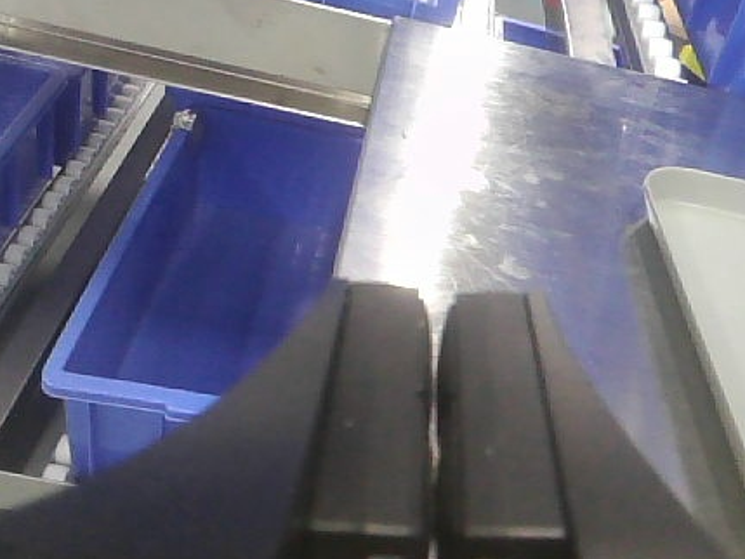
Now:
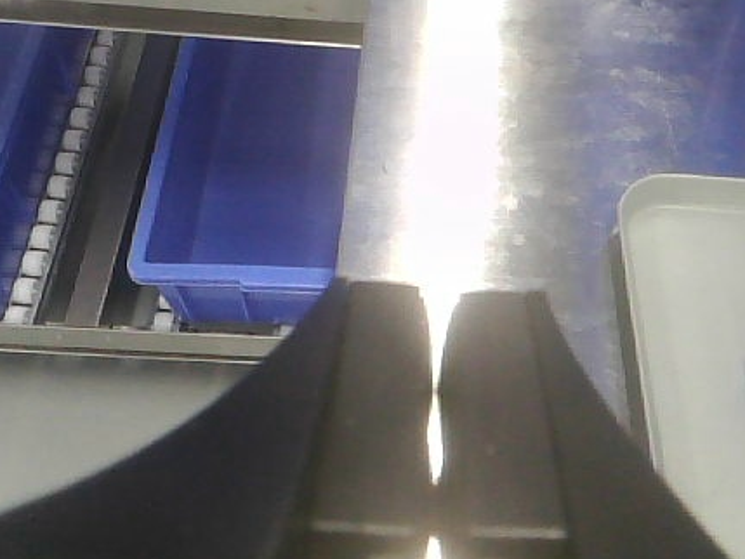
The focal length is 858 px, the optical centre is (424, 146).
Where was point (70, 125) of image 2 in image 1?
[2, 259]
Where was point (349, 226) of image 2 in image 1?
[365, 166]
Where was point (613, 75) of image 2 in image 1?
[623, 121]
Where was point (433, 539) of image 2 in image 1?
moved
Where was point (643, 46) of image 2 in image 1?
[648, 110]
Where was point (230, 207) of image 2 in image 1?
[160, 359]
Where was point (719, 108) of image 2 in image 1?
[727, 158]
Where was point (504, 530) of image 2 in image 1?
moved
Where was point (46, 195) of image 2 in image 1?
out of view
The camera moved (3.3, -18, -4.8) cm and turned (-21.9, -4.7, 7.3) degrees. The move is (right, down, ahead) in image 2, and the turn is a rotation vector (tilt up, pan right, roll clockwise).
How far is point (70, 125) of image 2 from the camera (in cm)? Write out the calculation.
Same point in image 1: (2, 259)
Lens distortion: small
With the camera's turn undone = (2, 259) rotated by (21.9, 4.7, -7.3) degrees = (79, -23)
Parallax in y = -23 - 125 = -148 px
Pixels from centre = -23 - 146 = -169 px
Depth = (focal length * move down - pixels from centre * move ahead) / parallax = (858 * (-18) - (-169) * (-4.8)) / (-148) = (-15444 - 811.2) / (-148) = -16255.2 / (-148) = 109.8 cm
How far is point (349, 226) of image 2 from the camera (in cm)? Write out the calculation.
Same point in image 1: (365, 166)
Lens distortion: small
With the camera's turn undone = (365, 166) rotated by (21.9, 4.7, -7.3) degrees = (416, -171)
Parallax in y = -171 - 226 = -397 px
Pixels from centre = -171 - 146 = -317 px
Depth = (focal length * move down - pixels from centre * move ahead) / parallax = (858 * (-18) - (-317) * (-4.8)) / (-397) = (-15444 - 1521.6) / (-397) = -16965.6 / (-397) = 42.7 cm
